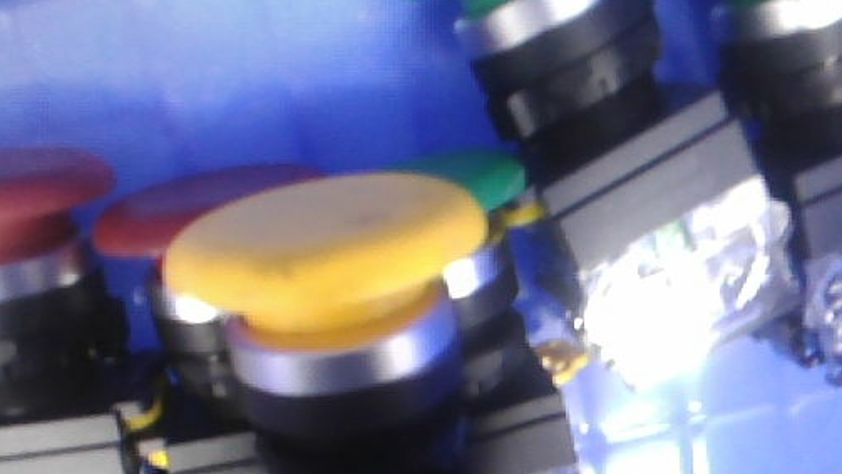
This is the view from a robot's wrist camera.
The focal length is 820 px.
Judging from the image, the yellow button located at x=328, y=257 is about four centimetres long.
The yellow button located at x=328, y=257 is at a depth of nine centimetres.
